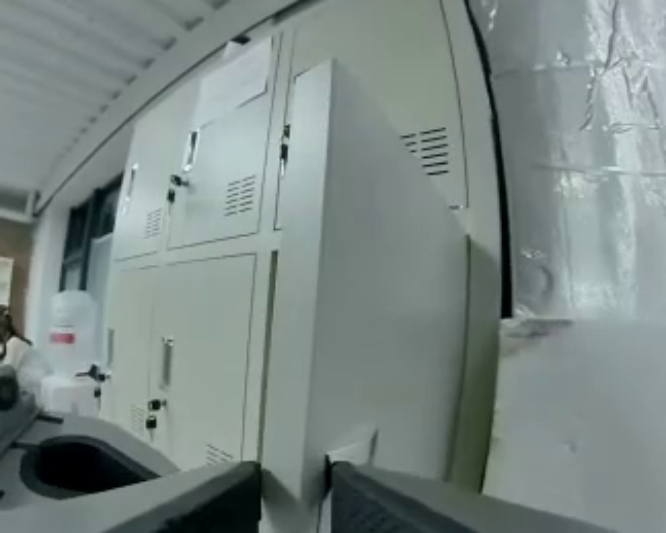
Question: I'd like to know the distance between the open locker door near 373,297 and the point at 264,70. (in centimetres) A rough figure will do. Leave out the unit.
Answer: 60

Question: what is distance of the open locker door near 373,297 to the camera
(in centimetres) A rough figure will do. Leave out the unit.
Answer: 13

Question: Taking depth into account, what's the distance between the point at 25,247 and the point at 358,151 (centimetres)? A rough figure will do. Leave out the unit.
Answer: 582

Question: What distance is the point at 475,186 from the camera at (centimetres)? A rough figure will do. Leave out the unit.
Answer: 33

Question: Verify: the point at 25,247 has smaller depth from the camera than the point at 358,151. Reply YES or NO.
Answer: NO

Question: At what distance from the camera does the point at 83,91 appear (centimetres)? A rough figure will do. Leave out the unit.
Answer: 194

